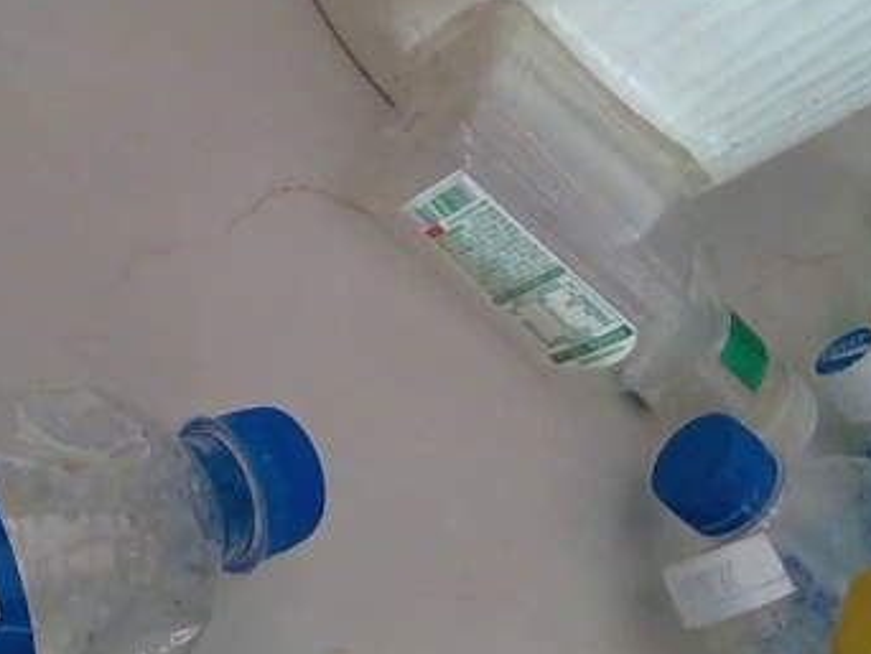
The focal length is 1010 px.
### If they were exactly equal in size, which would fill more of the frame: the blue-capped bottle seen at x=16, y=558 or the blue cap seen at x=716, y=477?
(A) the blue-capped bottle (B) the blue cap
A

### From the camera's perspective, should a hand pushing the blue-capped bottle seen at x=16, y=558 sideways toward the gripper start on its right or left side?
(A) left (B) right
A

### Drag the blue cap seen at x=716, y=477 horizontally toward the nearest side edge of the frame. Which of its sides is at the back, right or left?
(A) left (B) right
A

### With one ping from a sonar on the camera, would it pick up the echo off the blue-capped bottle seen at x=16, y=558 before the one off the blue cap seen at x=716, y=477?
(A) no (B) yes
B

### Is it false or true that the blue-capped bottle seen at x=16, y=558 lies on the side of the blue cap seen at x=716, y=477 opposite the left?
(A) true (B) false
B

